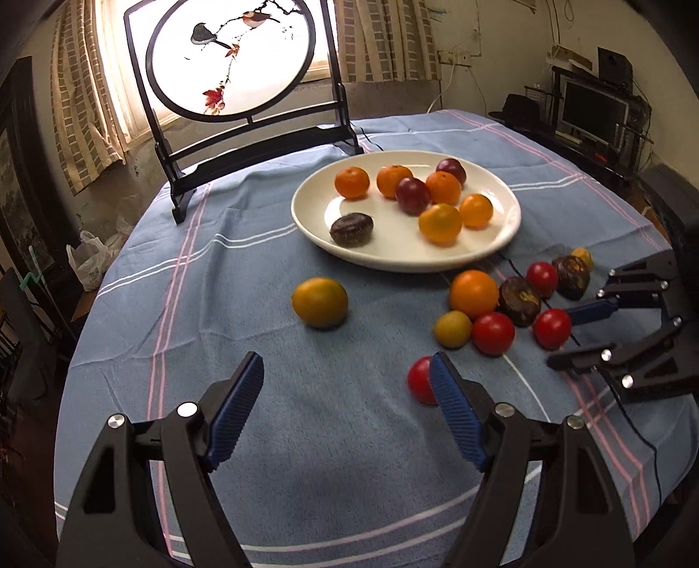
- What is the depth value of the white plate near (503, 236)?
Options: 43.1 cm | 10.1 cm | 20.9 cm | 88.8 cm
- 20.9 cm
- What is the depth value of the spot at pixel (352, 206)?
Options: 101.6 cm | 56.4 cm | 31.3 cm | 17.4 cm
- 31.3 cm
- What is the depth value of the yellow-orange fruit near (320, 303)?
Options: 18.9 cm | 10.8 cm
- 18.9 cm
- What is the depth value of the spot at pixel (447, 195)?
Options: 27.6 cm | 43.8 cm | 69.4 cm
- 27.6 cm
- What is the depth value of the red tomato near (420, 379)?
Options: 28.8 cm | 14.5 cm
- 14.5 cm
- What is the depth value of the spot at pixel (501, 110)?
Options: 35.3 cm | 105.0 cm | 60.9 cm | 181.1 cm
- 105.0 cm
